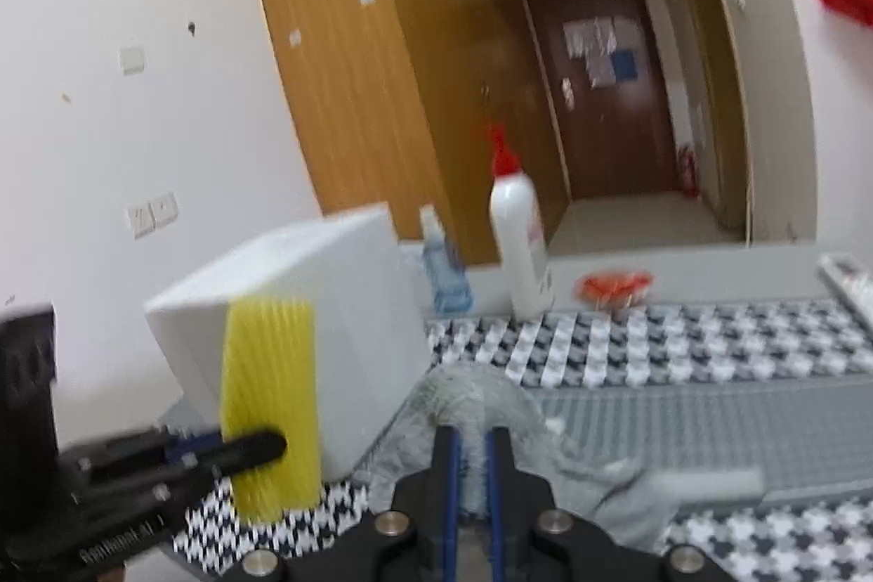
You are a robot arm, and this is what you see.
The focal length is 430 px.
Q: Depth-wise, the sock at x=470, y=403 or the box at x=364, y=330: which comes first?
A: The sock, by the look of it.
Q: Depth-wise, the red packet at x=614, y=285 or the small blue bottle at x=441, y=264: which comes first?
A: The red packet, by the look of it.
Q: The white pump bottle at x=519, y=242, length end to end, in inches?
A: Best guess, 7.8 inches.
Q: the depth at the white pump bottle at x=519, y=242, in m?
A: 0.414 metres, roughly.
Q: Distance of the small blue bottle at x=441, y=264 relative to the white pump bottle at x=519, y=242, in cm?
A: I get 11.4 centimetres.
